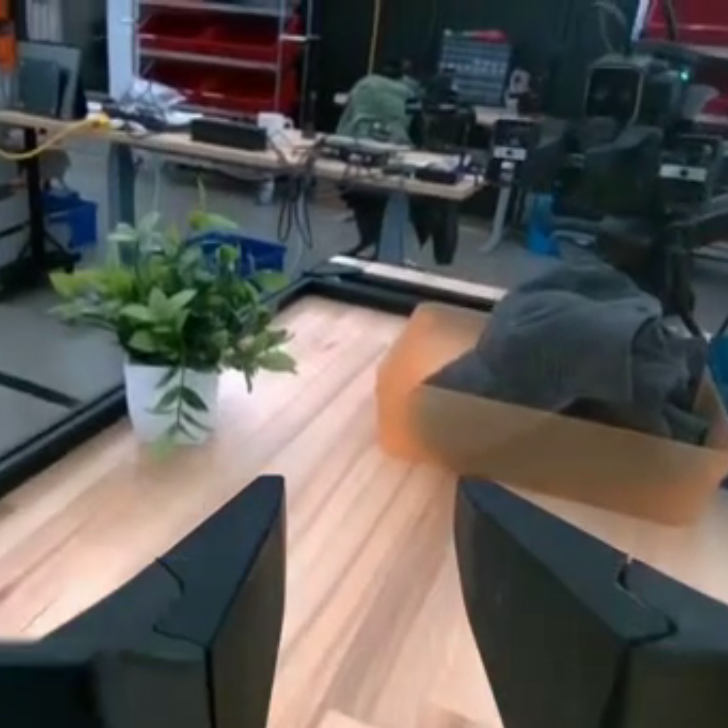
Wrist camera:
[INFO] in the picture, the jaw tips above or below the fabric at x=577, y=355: below
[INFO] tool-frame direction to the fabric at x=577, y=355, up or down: down
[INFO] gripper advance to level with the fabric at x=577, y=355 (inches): 14.0
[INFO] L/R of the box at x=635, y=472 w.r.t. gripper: right
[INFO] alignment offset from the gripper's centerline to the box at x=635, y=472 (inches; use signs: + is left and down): (-8.4, 6.4)
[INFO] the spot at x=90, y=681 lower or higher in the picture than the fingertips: lower
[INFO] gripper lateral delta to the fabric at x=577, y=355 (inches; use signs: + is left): -6.7
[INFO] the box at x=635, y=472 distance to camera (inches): 18.8
